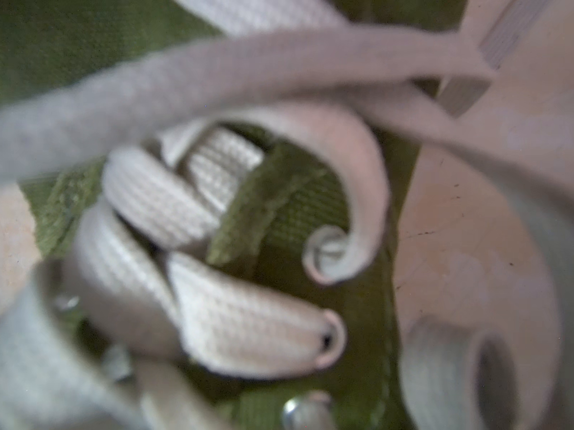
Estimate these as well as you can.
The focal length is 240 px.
distance from camera to point 343,398? I need it in m. Format: JSON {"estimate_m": 0.059}
What distance is point 315,363 from the camera at? I need it in m. Format: JSON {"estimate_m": 0.058}
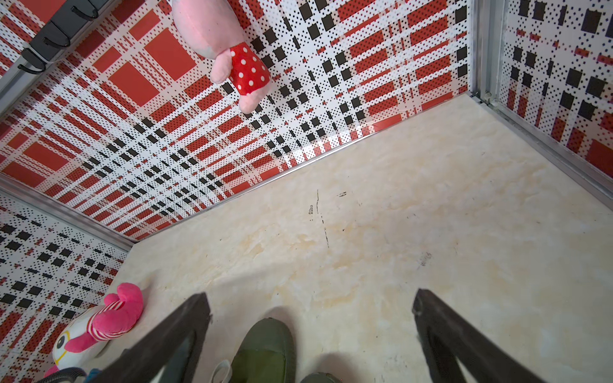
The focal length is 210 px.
distance from camera to point 143,238? I need it in m. Format: JSON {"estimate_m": 0.829}
What distance is point 147,223 from the camera at? I need it in m. Format: JSON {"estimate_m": 0.774}
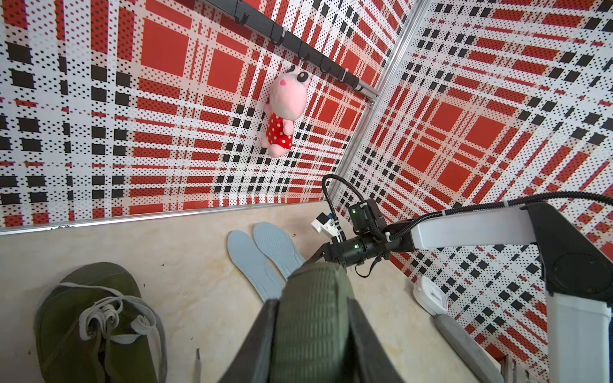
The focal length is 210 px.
distance from camera to point 442,69? I need it in m. Format: JSON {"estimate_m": 0.691}
What distance is point 223,76 from the camera at? I need it in m. Format: JSON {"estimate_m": 0.473}
